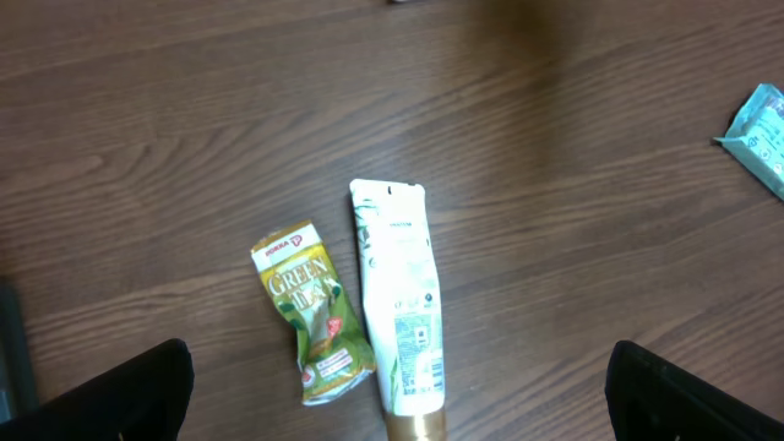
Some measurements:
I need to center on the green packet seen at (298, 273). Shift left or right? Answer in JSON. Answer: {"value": "left"}
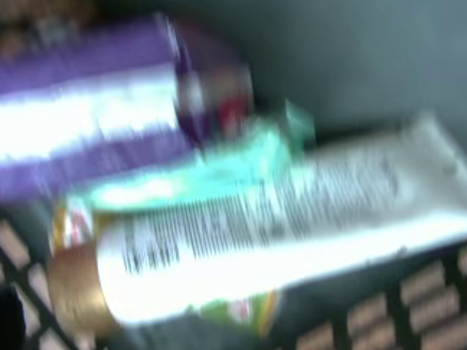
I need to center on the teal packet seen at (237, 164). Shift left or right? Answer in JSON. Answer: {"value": "left"}
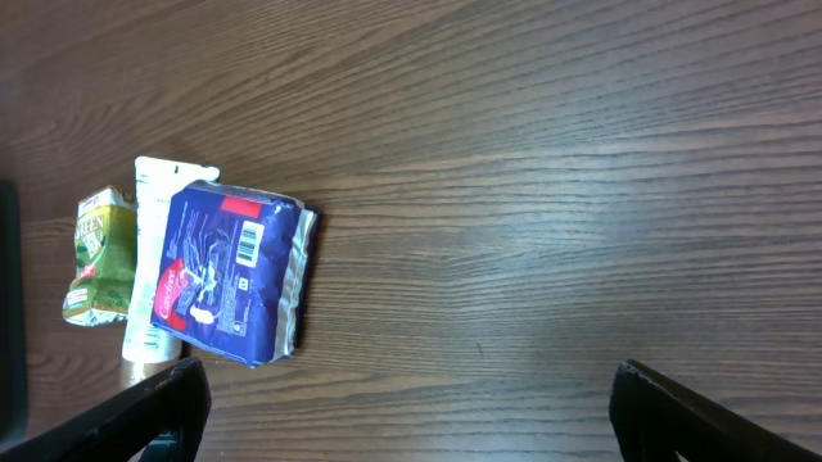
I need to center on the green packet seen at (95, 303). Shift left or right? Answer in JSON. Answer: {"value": "left"}
